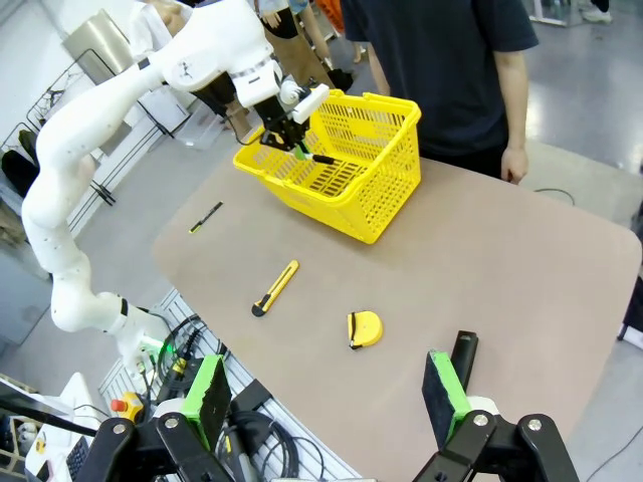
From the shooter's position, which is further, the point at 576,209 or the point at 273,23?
the point at 273,23

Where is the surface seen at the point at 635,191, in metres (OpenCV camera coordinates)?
(1.577, -0.296, 1.329)

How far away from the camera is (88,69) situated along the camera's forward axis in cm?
297.1

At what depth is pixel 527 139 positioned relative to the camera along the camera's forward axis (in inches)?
71.12

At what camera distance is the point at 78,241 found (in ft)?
11.536

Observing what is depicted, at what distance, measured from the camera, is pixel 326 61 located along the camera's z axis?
2.618 metres

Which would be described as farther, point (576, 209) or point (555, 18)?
point (555, 18)

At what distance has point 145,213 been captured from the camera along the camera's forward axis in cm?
306.2

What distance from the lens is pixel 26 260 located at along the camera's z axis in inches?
113.43

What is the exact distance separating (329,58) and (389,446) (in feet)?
9.397

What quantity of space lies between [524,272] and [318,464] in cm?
54.5

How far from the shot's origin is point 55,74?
275.3 centimetres

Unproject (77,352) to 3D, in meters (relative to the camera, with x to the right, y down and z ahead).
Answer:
(-2.031, 0.857, 2.494)

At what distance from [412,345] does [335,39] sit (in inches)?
147.84

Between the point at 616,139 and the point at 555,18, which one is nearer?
the point at 616,139

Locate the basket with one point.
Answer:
(347,171)

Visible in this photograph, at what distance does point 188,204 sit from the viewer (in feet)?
3.688

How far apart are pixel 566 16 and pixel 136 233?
427.6cm
